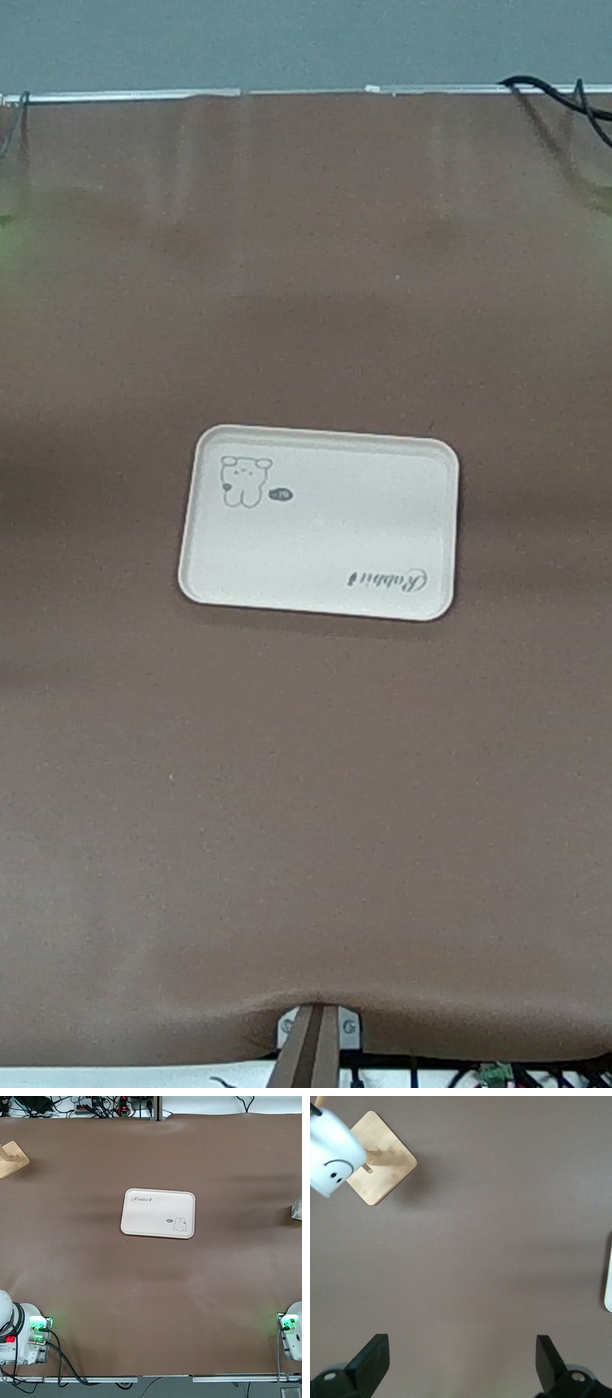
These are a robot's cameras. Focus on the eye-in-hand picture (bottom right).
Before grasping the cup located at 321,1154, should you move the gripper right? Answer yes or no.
No
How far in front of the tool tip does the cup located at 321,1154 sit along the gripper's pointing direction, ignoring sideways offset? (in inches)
7
